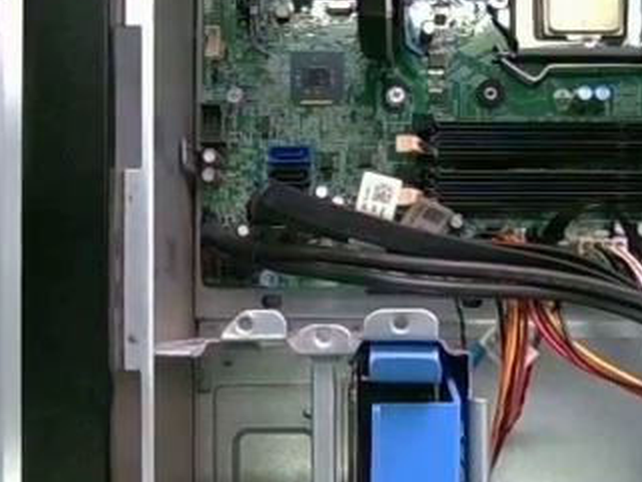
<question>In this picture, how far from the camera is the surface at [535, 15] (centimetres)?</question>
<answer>33.0 centimetres</answer>
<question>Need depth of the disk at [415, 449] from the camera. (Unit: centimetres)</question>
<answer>18.0 centimetres</answer>
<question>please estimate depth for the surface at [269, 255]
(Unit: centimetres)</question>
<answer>27.4 centimetres</answer>
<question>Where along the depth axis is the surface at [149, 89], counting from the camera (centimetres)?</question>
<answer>18.4 centimetres</answer>
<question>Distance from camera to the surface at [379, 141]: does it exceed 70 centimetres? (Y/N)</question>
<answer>N</answer>
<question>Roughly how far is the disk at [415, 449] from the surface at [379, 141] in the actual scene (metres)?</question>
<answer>0.176 metres</answer>
